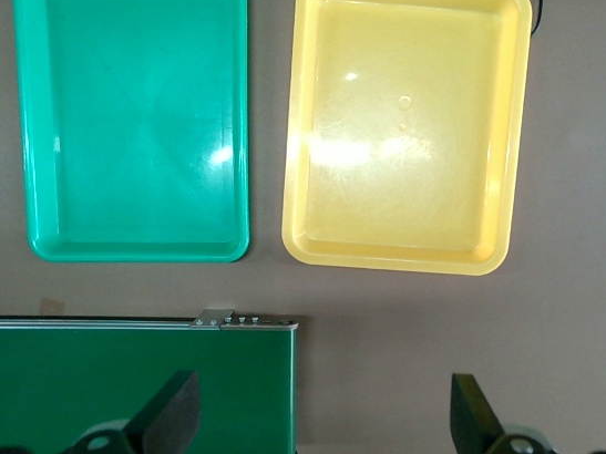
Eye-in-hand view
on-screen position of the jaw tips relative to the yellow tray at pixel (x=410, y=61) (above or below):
Below.
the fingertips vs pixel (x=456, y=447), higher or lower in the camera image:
Higher.
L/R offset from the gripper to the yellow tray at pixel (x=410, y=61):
Right by 7.7 centimeters.
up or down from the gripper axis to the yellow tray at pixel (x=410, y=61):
Up.
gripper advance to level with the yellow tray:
36.9 centimeters.
